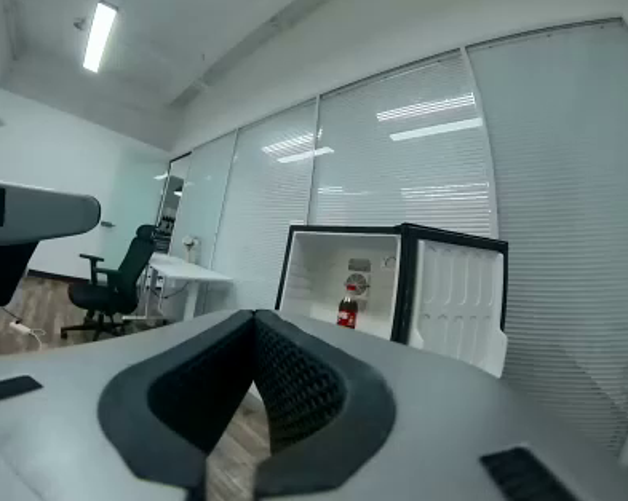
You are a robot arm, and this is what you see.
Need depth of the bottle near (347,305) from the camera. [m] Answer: 0.83 m
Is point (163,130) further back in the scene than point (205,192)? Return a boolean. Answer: true
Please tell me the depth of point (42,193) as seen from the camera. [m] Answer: 0.07 m
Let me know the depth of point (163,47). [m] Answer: 1.98 m
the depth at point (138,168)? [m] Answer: 3.05 m
